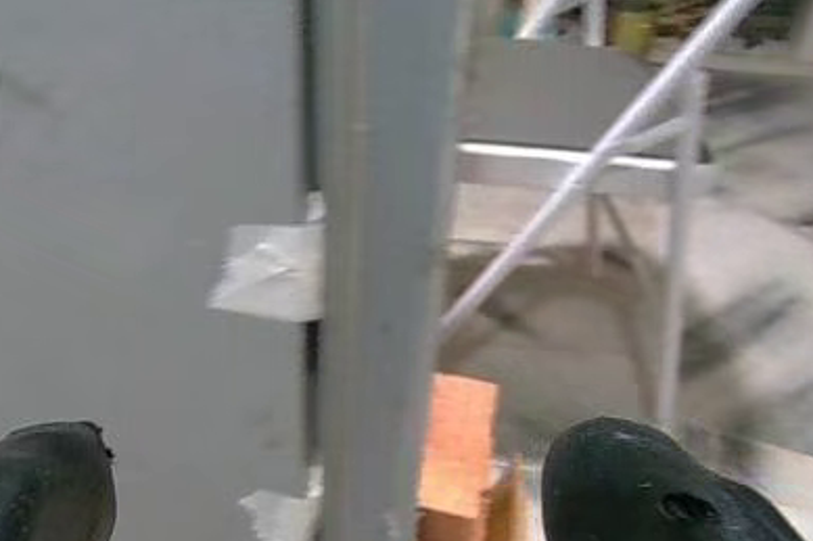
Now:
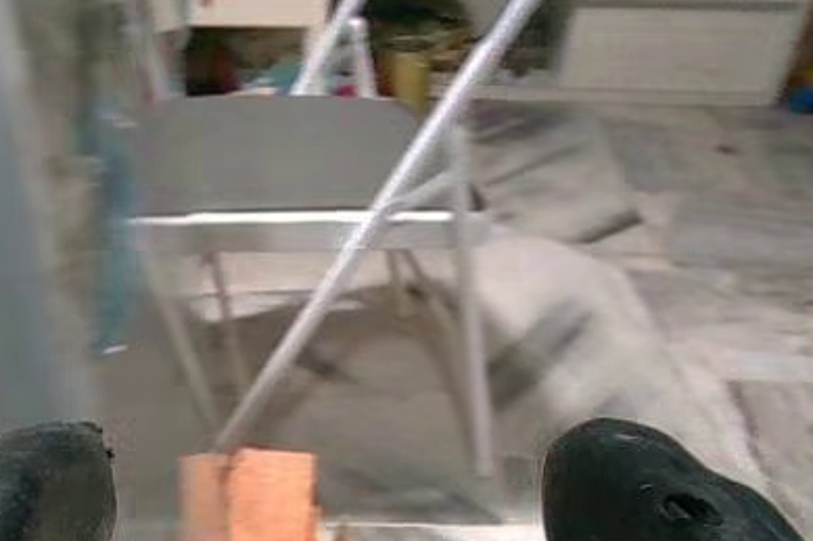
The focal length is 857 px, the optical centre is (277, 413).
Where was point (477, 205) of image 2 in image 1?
[704, 158]
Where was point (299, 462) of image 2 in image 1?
[484, 390]
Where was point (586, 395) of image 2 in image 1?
[781, 378]
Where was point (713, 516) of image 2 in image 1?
on the gripper
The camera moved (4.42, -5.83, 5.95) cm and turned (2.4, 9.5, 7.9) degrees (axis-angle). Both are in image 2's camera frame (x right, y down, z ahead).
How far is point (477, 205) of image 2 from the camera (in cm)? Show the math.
Same point in image 1: (704, 158)
Lens distortion: small
With the camera's turn undone = (704, 158) rotated by (-2.4, -9.5, -7.9) degrees = (502, 168)
Parallax in y = 168 - 205 = -37 px
Pixels from centre = 168 - 413 = -245 px
Depth = (focal length * move down - pixels from centre * move ahead) / parallax = (857 * (-5.83) - (-245) * 5.95) / (-37) = (-4996.31 - (-1457.75)) / (-37) = -3538.56 / (-37) = 95.6 cm
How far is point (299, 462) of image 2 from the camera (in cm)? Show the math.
Same point in image 1: (484, 390)
Lens distortion: small
With the camera's turn undone = (484, 390) rotated by (-2.4, -9.5, -7.9) degrees = (336, 408)
Parallax in y = 408 - 462 = -54 px
Pixels from centre = 408 - 413 = -5 px
Depth = (focal length * move down - pixels from centre * move ahead) / parallax = (857 * (-5.83) - (-5) * 5.95) / (-54) = (-4996.31 - (-29.75)) / (-54) = -4966.56 / (-54) = 92.0 cm
